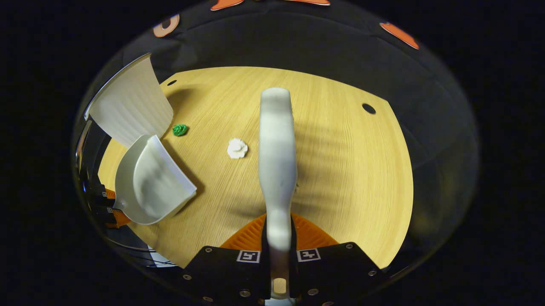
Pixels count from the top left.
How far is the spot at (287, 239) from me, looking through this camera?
3.7 inches
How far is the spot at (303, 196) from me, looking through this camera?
7.8 inches
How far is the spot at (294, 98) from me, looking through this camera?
11.7 inches
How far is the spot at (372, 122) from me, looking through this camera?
10.8 inches
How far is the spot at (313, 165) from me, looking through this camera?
8.8 inches
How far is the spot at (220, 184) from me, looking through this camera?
8.0 inches
